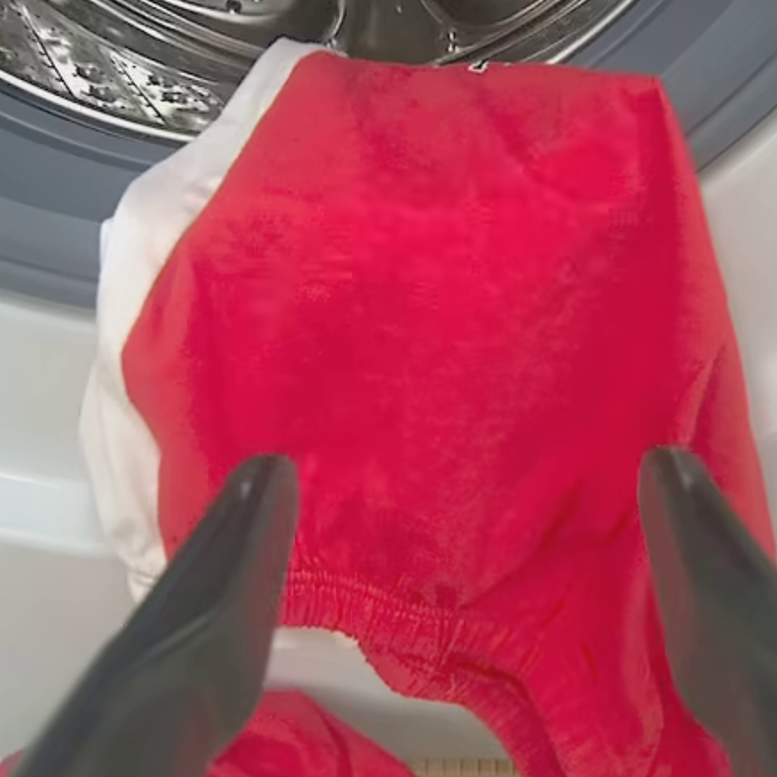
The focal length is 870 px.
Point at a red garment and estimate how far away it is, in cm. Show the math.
Pixel: (438, 324)
Opposite edges: (158, 519), (741, 389)
Span in pixels = sqrt((741 - 158)^2 + (519 - 389)^2) = 597 px
Real span: about 13.3 cm
Distance = focal length * real span / span in pixels = 870 * 13.3 / 597 = 19.4 cm
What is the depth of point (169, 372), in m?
0.189
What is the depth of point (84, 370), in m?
0.239
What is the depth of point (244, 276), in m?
0.189
